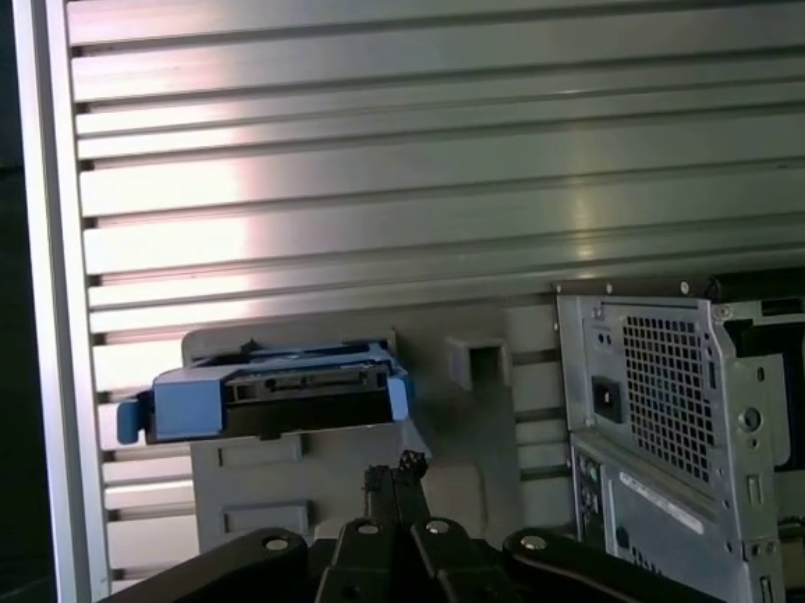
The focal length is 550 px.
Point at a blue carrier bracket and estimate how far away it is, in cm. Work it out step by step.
Location: (268, 393)
Edge pixels: (138, 395), (411, 383)
Apparent size = sqrt((411 - 138)^2 + (395 - 383)^2) = 273 px
Physical size: about 11.1 cm
Depth = focal length * physical size / apparent size = 550 * 11.1 / 273 = 22.4 cm
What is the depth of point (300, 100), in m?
0.379
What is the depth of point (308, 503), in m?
0.360
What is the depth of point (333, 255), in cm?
37.7
